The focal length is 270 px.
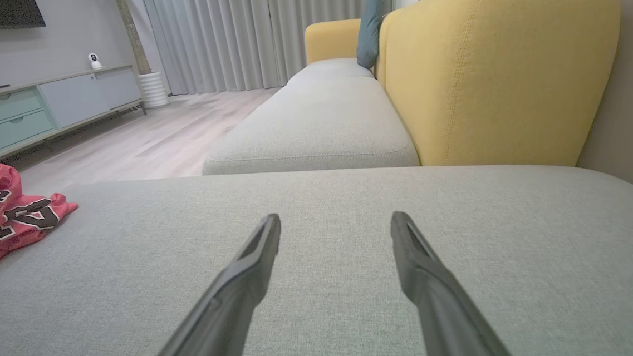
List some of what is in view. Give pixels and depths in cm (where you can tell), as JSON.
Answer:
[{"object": "low cabinet", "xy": [48, 105], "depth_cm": 201.2}, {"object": "garment", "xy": [8, 217]}]

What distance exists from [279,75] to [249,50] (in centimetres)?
46.4

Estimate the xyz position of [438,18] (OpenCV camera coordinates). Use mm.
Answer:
(260, -338, 586)

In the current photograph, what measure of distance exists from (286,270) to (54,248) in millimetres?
323

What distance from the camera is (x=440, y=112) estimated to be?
570 mm

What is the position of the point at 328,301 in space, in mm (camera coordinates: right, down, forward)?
(11, 109, 232)

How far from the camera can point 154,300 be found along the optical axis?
0.258 meters

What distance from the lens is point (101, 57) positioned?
2.880 m

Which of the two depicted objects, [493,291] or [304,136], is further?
[304,136]

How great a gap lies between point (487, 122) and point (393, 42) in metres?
0.855

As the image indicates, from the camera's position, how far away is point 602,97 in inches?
18.75

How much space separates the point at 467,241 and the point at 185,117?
2.888 meters

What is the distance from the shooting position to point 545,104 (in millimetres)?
488

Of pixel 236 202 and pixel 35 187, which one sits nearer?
pixel 236 202

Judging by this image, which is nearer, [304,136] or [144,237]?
[144,237]

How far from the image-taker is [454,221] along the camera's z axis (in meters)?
0.309

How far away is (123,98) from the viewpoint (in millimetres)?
2712

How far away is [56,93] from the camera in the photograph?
2.084m
